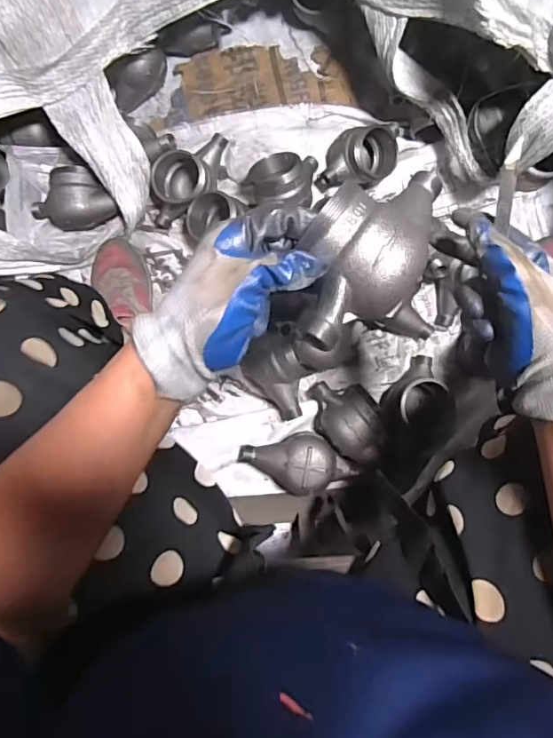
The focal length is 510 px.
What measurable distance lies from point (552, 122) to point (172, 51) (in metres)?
0.590

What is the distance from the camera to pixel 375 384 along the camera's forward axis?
788 mm

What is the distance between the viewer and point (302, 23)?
78.4 cm

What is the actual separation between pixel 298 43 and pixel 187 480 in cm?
72.6

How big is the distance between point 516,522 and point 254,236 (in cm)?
28.1

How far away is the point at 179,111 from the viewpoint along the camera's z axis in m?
0.798

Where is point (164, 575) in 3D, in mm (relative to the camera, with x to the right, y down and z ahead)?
(-82, 149, 416)

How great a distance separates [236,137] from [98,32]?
0.772 ft

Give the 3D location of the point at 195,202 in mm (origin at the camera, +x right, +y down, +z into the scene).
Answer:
(-116, -247, 728)

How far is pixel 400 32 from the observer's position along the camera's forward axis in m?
0.601

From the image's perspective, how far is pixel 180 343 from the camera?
31.8cm

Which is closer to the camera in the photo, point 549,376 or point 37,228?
point 549,376

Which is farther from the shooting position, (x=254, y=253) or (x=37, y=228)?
(x=37, y=228)

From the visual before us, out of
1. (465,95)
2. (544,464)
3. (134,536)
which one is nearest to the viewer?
(544,464)

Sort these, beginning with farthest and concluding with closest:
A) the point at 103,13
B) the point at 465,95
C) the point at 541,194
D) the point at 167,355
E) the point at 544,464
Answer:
the point at 541,194
the point at 465,95
the point at 103,13
the point at 544,464
the point at 167,355

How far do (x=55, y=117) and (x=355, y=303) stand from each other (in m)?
0.578

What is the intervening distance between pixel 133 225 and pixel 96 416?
52.6 cm

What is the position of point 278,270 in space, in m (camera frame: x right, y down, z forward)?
(0.002, -0.063, 0.315)

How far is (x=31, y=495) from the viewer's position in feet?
0.964

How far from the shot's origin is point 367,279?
331 millimetres

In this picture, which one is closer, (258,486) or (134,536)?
(134,536)

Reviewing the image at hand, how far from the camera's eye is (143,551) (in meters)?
0.413

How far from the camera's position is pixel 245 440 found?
31.16 inches
